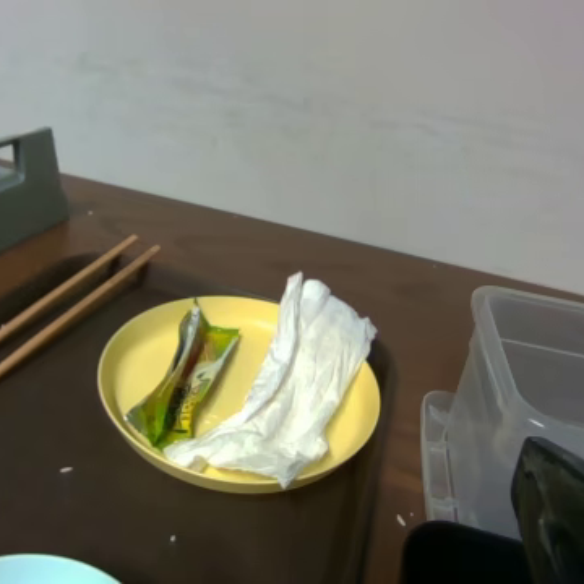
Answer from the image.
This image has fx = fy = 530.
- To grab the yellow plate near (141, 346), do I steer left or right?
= left
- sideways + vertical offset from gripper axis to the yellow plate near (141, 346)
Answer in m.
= left: 0.078 and down: 0.125
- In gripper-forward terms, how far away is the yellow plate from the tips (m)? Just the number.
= 0.259
